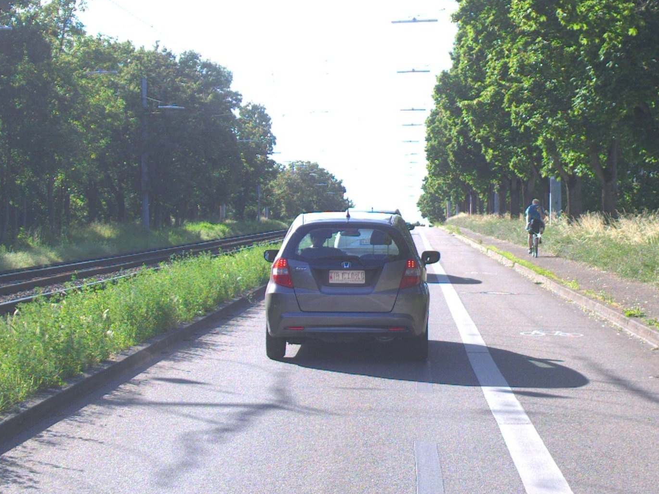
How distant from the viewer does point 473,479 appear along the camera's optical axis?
9515 millimetres

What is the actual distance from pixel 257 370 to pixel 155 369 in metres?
0.98

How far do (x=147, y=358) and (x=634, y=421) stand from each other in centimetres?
540

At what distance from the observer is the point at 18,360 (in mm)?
12585

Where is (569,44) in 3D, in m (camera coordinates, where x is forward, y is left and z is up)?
(40.32, -5.88, 4.93)

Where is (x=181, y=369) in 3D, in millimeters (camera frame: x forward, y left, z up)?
(15913, 1419, -1167)

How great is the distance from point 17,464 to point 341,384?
5.08m

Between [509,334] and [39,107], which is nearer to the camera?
[509,334]

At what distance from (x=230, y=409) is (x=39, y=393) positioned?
153 cm

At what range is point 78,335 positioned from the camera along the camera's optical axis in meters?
14.6

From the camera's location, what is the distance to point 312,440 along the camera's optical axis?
1117 centimetres

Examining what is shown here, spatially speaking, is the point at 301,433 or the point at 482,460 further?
the point at 301,433

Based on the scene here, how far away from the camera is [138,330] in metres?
17.0

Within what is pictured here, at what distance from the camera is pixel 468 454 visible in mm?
10507

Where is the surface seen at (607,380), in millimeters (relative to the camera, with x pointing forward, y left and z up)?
(15344, -2584, -1231)

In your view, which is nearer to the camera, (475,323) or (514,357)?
(514,357)

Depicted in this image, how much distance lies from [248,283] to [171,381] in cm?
1152

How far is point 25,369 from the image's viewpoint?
1179 centimetres

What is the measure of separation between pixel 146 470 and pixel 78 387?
338 centimetres

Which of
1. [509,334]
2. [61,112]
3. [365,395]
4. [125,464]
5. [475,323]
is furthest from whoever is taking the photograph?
[61,112]

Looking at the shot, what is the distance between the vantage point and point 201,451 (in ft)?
34.9

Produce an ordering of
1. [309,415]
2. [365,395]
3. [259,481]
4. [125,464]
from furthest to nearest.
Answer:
[365,395], [309,415], [125,464], [259,481]

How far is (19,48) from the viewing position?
64.8 m
